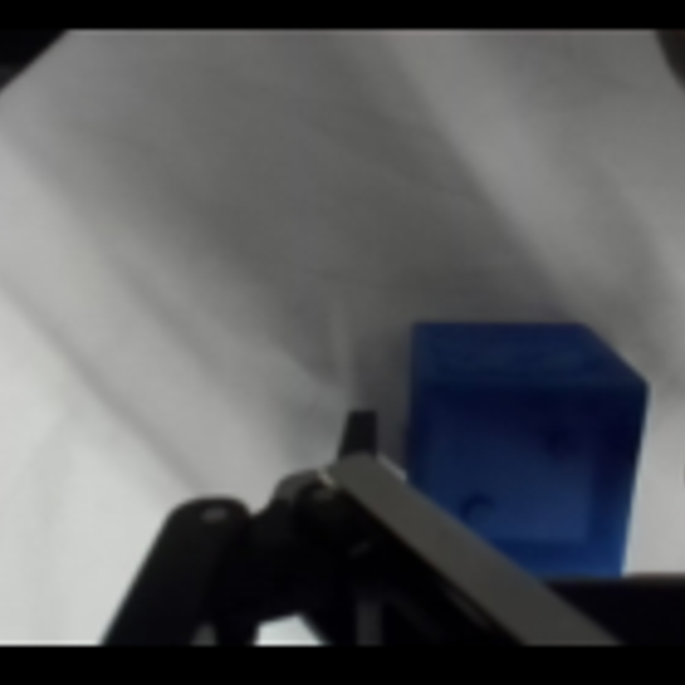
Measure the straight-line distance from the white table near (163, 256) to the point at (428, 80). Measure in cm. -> approximately 9.3 cm
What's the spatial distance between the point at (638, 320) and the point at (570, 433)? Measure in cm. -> approximately 6.0 cm
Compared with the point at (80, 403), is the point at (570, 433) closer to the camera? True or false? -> true
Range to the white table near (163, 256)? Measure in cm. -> approximately 18.5 cm
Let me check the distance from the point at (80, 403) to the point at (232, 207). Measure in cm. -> approximately 8.1 cm
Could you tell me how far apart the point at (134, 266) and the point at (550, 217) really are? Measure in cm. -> approximately 12.6 cm
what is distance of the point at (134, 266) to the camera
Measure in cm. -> approximately 18.7 cm
